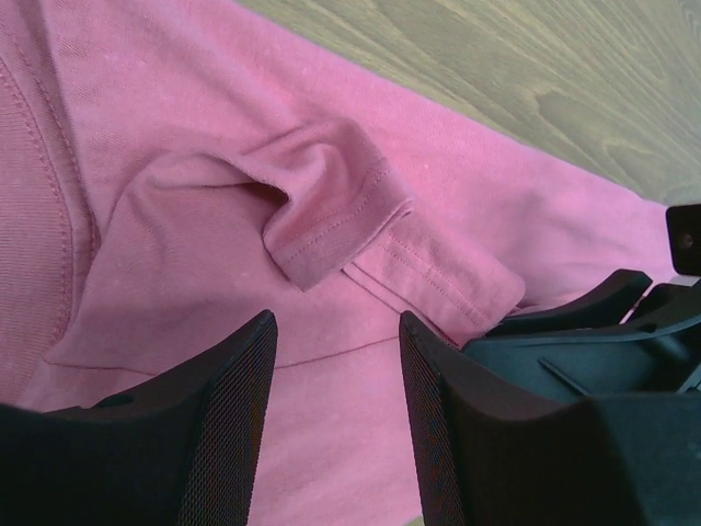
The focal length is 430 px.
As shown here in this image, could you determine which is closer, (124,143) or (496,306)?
(124,143)

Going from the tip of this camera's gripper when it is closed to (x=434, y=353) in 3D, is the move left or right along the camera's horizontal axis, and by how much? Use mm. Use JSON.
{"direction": "right", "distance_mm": 26}

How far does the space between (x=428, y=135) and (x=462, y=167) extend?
0.099ft

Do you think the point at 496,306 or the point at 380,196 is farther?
the point at 496,306

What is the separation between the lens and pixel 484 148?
0.253 metres

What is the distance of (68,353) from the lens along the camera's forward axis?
0.142 m

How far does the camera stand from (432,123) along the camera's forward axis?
0.228 m

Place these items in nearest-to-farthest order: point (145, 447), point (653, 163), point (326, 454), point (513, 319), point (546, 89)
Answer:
point (145, 447) < point (326, 454) < point (513, 319) < point (546, 89) < point (653, 163)

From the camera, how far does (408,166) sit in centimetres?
22.1

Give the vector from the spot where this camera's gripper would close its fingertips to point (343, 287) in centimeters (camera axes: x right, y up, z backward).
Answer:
(0.2, 0.9, -5.6)

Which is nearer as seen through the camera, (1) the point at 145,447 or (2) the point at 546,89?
(1) the point at 145,447

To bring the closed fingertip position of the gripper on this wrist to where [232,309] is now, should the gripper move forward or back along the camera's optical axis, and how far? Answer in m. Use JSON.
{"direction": "forward", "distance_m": 0.027}

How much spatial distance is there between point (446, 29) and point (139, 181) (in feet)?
0.600

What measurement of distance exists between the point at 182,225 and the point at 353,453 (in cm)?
13.5

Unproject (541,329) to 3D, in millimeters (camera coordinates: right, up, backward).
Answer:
(101, -33, -229)

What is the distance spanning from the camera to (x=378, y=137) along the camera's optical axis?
208 millimetres

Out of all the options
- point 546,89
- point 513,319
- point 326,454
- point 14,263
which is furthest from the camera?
point 546,89

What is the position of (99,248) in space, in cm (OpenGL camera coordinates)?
(-8.9, 0.7, -14.9)

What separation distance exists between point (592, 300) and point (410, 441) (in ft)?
0.414

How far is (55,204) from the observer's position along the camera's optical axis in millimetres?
140

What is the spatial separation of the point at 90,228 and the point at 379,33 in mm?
158

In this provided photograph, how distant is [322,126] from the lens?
0.185m

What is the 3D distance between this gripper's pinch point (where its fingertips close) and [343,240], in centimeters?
3.9

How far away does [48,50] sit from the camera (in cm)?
13.5

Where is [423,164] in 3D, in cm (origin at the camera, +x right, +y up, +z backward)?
(3.7, 5.5, -22.7)

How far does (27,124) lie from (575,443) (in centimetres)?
16.8

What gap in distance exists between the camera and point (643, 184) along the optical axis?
401mm
